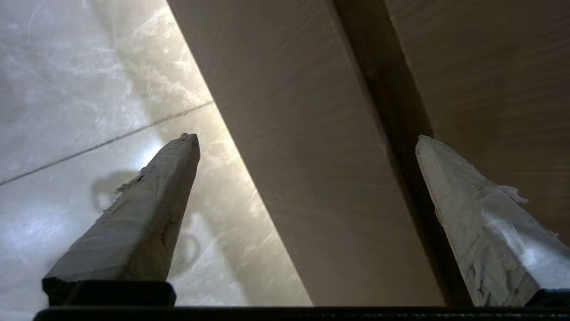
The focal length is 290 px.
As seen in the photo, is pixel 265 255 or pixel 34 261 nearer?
pixel 34 261

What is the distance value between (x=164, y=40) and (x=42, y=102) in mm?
229

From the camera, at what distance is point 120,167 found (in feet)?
1.665

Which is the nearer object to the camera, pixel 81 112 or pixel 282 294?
pixel 81 112

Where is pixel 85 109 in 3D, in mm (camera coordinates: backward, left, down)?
(-489, 346, -91)

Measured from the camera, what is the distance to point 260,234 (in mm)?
609

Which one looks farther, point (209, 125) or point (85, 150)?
point (209, 125)

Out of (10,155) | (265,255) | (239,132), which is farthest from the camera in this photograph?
(265,255)

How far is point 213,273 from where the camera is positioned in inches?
22.21

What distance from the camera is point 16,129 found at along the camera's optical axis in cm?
45.0

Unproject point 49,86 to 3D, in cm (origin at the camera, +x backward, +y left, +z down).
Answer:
(-46.9, 39.3, -12.6)

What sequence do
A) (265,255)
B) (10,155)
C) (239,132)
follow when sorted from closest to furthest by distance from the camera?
1. (239,132)
2. (10,155)
3. (265,255)

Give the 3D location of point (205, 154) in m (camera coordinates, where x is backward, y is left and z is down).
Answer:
(-0.574, 0.162, -0.015)

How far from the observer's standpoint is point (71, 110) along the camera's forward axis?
0.481 meters

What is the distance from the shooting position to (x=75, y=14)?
1.603ft

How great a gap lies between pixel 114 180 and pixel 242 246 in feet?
0.891

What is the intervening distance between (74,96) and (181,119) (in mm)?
176

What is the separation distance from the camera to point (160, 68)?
54.2 cm

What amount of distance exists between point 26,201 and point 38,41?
0.856 feet

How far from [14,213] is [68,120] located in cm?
16.6

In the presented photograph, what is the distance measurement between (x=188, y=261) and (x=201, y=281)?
46 mm

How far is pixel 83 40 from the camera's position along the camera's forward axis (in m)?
0.492

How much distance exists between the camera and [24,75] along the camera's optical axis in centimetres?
45.7
